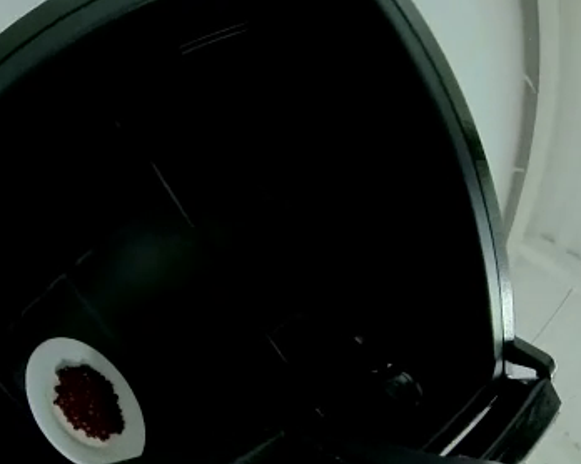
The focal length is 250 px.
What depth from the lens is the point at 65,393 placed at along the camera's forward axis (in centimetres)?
16.4

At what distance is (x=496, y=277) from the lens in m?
0.152

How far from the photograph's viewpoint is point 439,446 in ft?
0.443

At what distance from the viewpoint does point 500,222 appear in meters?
0.152

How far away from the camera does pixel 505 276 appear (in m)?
0.156

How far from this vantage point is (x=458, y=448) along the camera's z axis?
0.423 feet

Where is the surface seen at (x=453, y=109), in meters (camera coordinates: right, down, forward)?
(0.095, -0.079, 0.138)

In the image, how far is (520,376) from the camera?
156mm

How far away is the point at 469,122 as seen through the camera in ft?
0.467

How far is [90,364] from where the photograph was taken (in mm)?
221
